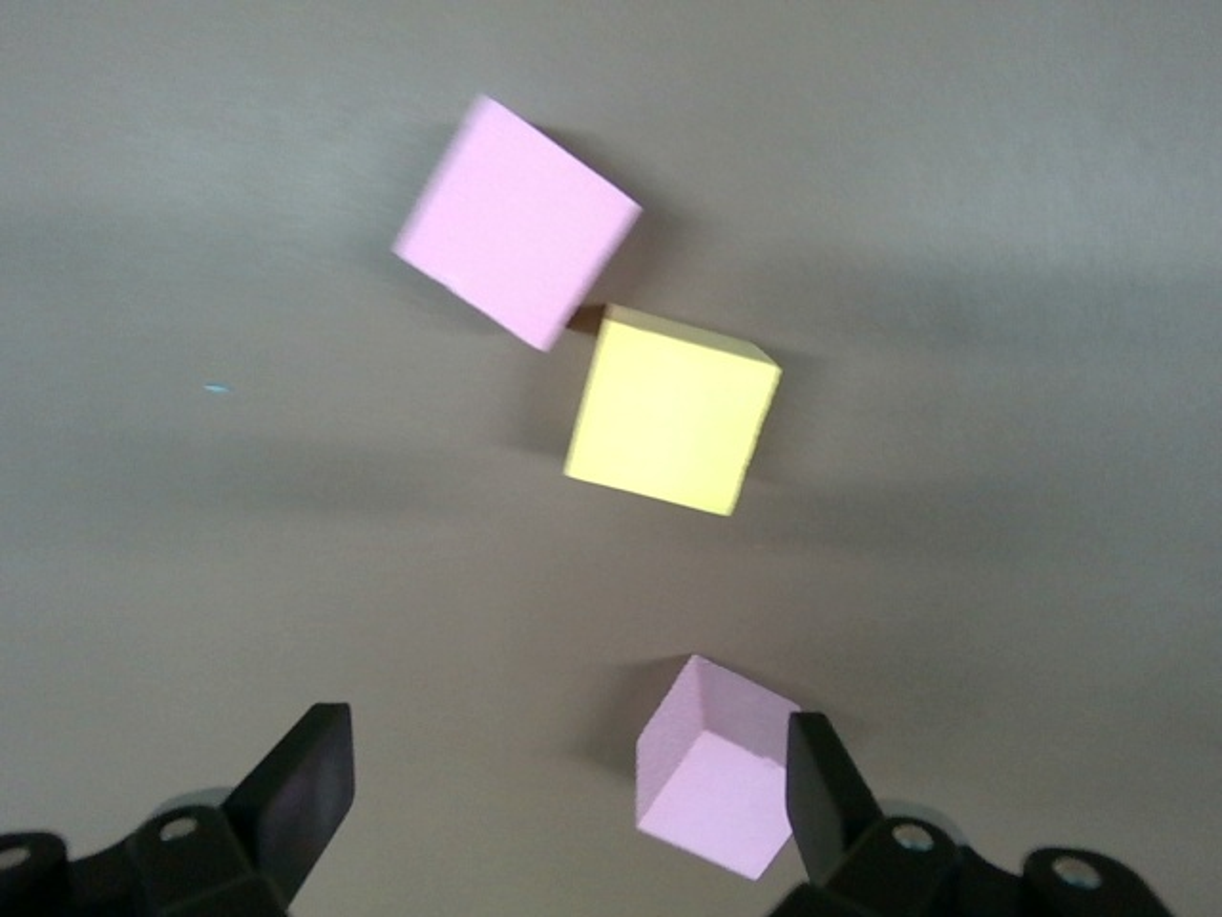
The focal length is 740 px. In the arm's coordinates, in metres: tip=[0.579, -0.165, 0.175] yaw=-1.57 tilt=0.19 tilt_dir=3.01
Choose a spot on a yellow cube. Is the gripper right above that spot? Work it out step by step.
Yellow cube: at (676, 400)
Spot straight below the gripper: (603, 493)
Offset right in the image ≈ 0.030 m
Offset up in the image ≈ 0.054 m
Image right, in the arm's axes = (cos(yaw), sin(yaw)) = (cos(-1.57), sin(-1.57)) = (0.001, -1.000)
Image up, in the arm's axes = (-sin(yaw), cos(yaw)) = (1.000, 0.001)
Move = offset right · image right + offset up · image up = 0.030 · (0.001, -1.000) + 0.054 · (1.000, 0.001) = (0.054, -0.030) m
New position = tip + move = (0.579, -0.165) + (0.054, -0.030) = (0.633, -0.195) m
Distance to move = √(0.054² + (-0.030)²) = 0.062 m
Lined up (within 0.02 m)? 0.062 ≥ 0.02, so no
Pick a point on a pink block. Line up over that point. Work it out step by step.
Pink block: at (516, 224)
Spot straight below the gripper: (603, 493)
Offset right in the image ≈ -0.023 m
Offset up in the image ≈ 0.115 m
Image right, in the arm's axes = (cos(yaw), sin(yaw)) = (cos(-1.57), sin(-1.57)) = (0.001, -1.000)
Image up, in the arm's axes = (-sin(yaw), cos(yaw)) = (1.000, 0.001)
Move = offset right · image right + offset up · image up = -0.023 · (0.001, -1.000) + 0.115 · (1.000, 0.001) = (0.115, 0.023) m
New position = tip + move = (0.579, -0.165) + (0.115, 0.023) = (0.694, -0.142) m
Distance to move = √(0.115² + 0.023²) = 0.117 m
Lined up to begin with (within 0.02 m)? 0.117 ≥ 0.02, so no
